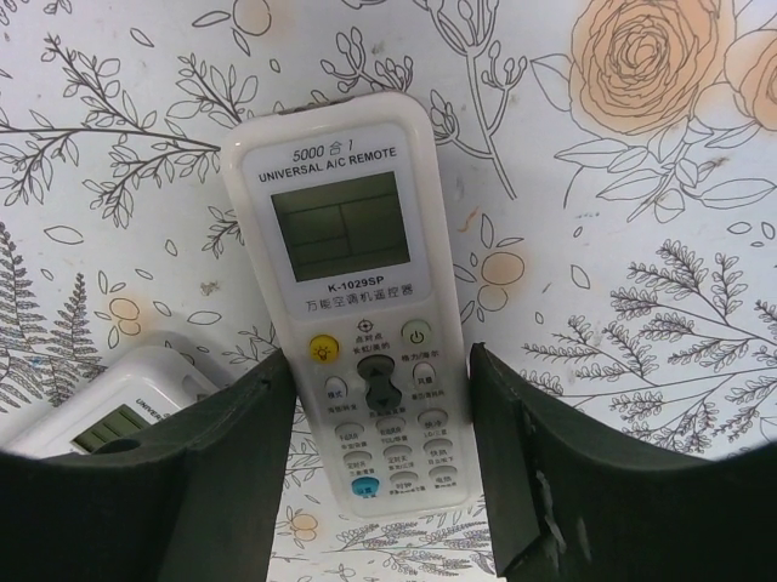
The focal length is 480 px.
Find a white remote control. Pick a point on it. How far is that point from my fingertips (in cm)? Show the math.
Where the fingertips would meet: pixel (384, 357), depth ≈ 14.9 cm
White remote control: pixel (333, 184), depth ≈ 10.9 cm
Forward = object depth − fingertip depth = 10.9 − 14.9 = -4.0 cm
Right of the fingertips ≈ -1.1 cm
Down from the fingertips ≈ -4.5 cm
Straight-line distance = √(forward² + right² + down²) = √((-4.0)² + (-1.1)² + (-4.5)²) = 6.1 cm
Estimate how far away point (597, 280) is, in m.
0.145
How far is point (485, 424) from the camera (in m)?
0.124
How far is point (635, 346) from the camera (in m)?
0.156
